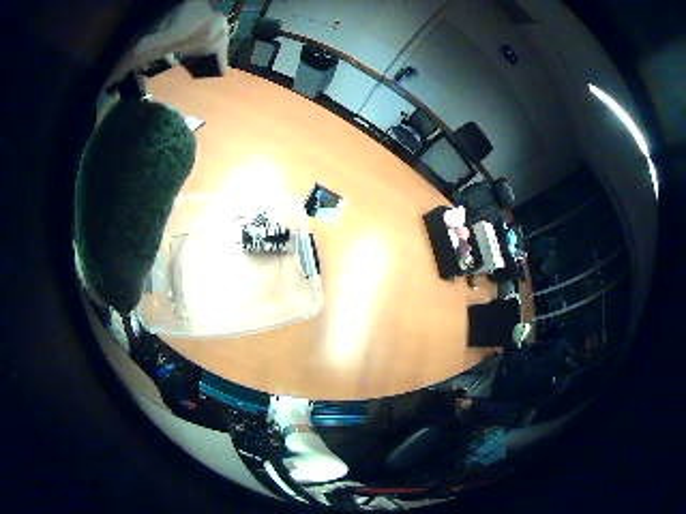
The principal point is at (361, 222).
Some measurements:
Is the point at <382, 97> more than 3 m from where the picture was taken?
no
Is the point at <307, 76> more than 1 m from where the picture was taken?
yes
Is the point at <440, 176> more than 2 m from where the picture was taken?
no
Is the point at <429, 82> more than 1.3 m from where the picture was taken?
yes
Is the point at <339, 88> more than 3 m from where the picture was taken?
no
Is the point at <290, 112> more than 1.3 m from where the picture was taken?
no
